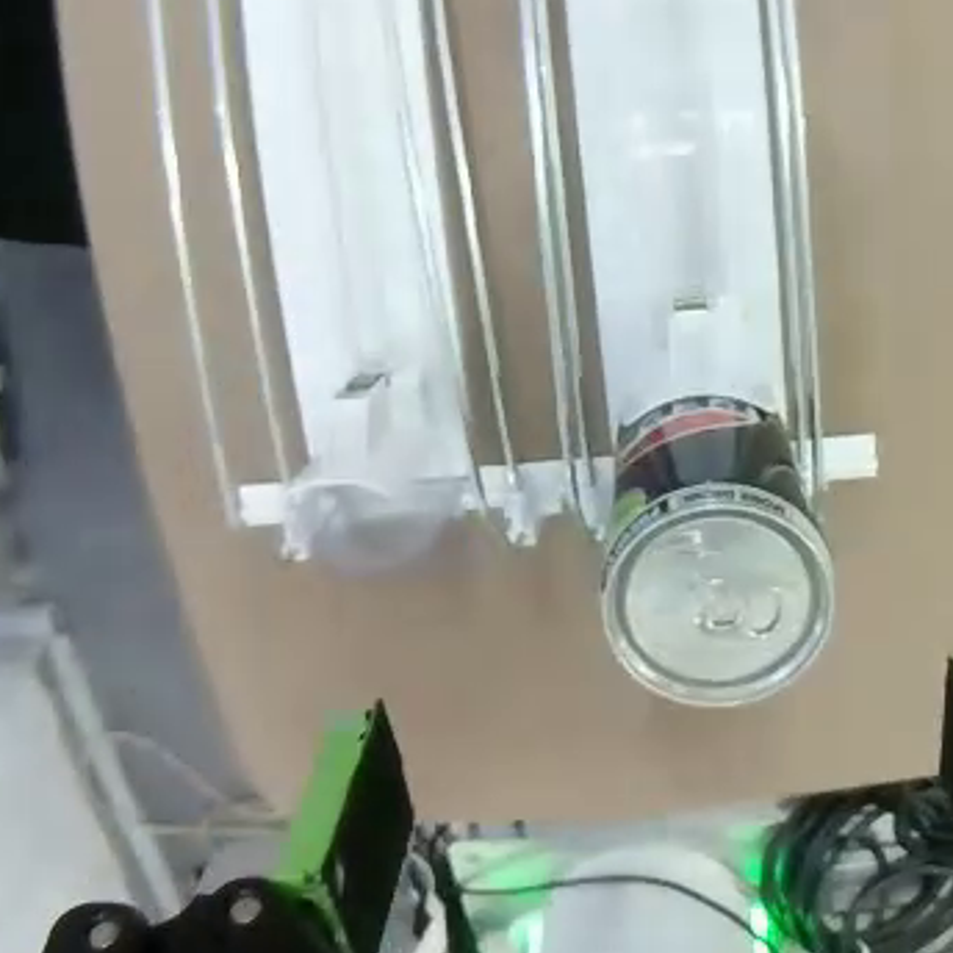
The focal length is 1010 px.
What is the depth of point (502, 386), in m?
0.366
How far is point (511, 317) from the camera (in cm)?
35.9
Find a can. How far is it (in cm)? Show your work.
Pixel: (718, 563)
Endpoints: (605, 551), (826, 551)
Size in pixels = 826 - 605 = 221 px
Real size ~ 5.1 cm
Depth = focal length * real size / size in pixels = 1010 * 5.1 / 221 = 23.3 cm
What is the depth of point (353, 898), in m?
0.106
